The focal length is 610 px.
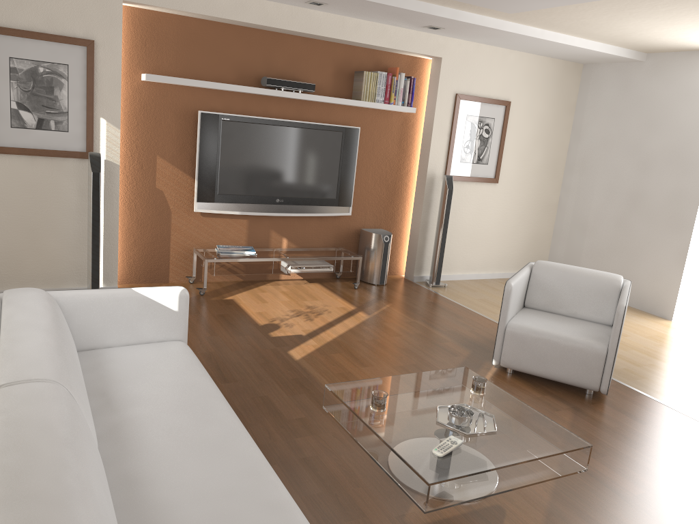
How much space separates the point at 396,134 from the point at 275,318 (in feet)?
8.22

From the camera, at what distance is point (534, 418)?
290 cm

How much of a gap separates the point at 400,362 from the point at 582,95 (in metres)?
4.41

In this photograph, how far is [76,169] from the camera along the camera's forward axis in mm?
4707

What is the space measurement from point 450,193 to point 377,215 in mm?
795

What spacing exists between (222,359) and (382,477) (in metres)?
1.54

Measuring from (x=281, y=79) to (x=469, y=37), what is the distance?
193cm

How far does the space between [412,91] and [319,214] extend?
1538 mm

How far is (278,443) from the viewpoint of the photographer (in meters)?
3.01

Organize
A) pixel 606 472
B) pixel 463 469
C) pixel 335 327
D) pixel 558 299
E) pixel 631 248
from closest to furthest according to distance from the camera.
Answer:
1. pixel 463 469
2. pixel 606 472
3. pixel 558 299
4. pixel 335 327
5. pixel 631 248

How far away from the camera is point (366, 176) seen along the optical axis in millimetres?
6224

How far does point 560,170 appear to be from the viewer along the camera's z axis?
7.15m

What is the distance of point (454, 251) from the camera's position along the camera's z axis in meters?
6.70

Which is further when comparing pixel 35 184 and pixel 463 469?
pixel 35 184

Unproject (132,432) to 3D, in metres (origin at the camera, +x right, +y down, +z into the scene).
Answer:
(-0.82, 0.64, 2.27)

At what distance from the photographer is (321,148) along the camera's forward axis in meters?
5.81

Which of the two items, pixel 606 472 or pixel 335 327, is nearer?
pixel 606 472

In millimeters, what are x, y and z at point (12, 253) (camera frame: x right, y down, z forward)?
(-2583, -65, 4641)

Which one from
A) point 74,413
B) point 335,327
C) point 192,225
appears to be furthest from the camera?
point 192,225

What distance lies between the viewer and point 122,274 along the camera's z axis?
5314 mm

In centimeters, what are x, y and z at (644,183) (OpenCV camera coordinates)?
(305, -82, 627)

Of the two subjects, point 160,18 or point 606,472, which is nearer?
point 606,472

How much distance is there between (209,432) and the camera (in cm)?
231
